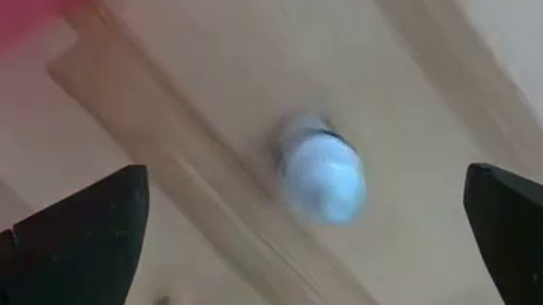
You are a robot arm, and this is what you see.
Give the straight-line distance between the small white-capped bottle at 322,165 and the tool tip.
0.4 inches
